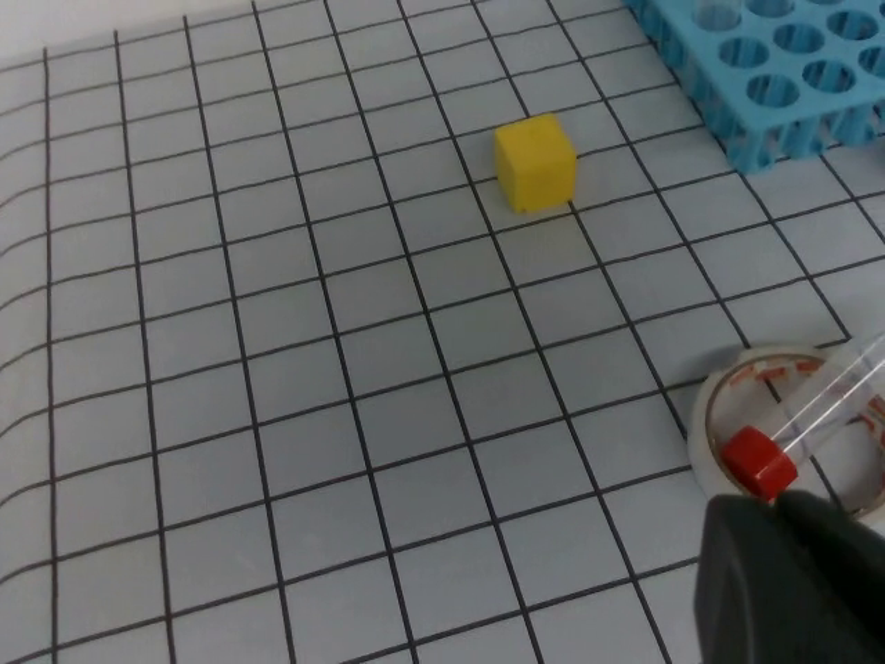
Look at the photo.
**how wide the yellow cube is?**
Around 47 millimeters

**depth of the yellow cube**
Around 457 millimeters

